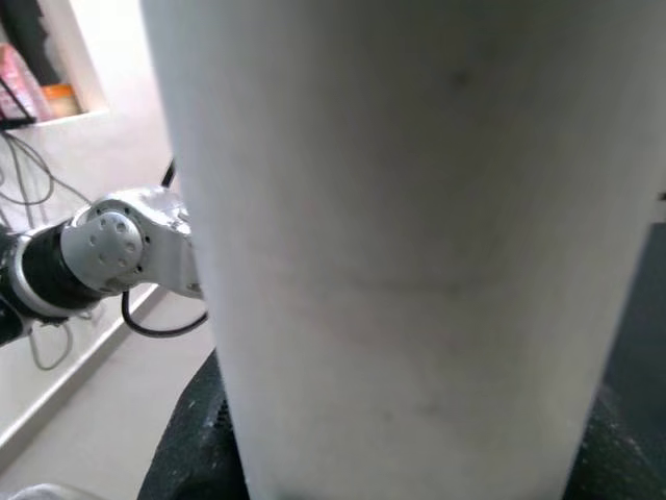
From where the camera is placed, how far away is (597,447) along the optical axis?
0.211 feet

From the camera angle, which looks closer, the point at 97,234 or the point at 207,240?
the point at 207,240

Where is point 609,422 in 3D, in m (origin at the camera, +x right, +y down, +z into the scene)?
(0.044, 0.028, 0.066)

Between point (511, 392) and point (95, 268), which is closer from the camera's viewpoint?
point (511, 392)

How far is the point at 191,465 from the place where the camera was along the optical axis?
0.062 m

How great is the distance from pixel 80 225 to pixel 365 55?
10.53 inches

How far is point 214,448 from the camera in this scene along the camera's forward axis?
64 mm

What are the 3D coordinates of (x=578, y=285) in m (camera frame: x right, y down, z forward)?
(0.028, 0.005, 0.049)

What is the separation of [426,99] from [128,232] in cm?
23.4

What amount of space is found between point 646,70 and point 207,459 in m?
0.073

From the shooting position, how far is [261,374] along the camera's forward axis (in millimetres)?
57

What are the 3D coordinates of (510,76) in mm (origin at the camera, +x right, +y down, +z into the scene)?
(16, -16, 39)

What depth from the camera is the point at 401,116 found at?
1.60 inches

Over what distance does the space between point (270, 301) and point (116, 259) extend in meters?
0.235

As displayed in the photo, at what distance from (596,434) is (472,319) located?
37mm

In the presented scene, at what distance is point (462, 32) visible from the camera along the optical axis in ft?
0.124

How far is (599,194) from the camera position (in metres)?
0.045

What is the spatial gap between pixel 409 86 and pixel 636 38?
0.022 m

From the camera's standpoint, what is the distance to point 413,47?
0.039 meters

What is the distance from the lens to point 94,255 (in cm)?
25.6

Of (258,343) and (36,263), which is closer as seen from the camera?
(258,343)
